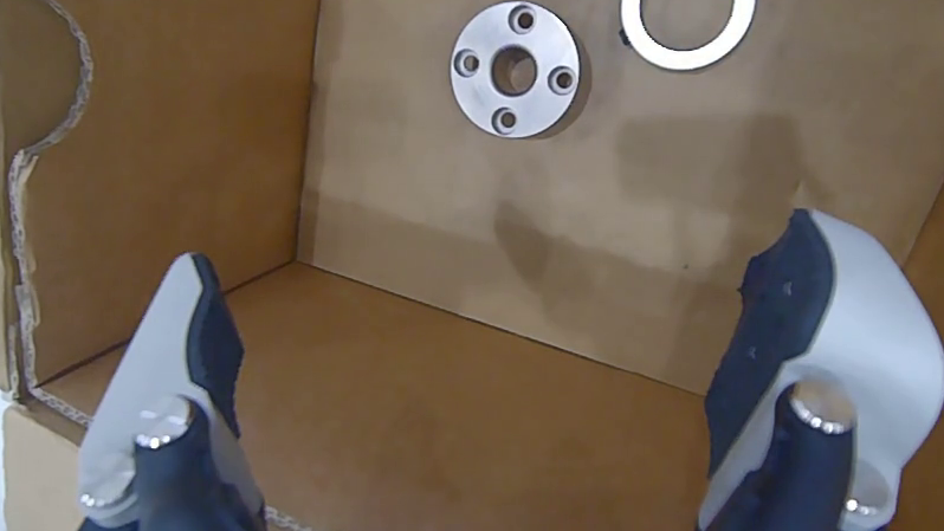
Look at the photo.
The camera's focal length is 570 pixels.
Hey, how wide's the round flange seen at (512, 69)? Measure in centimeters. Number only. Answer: 5.8
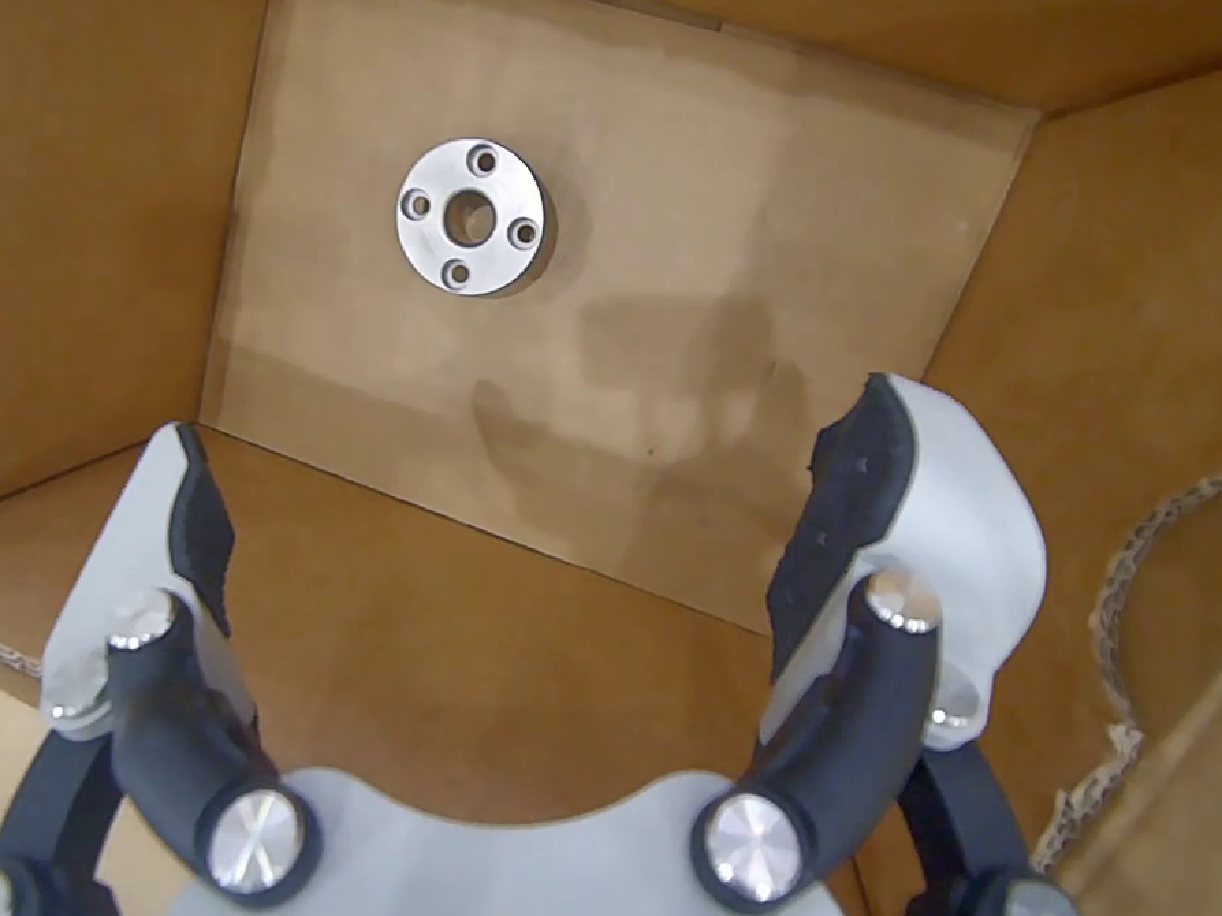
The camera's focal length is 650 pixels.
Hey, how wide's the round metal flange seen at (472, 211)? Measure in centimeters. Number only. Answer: 5.9
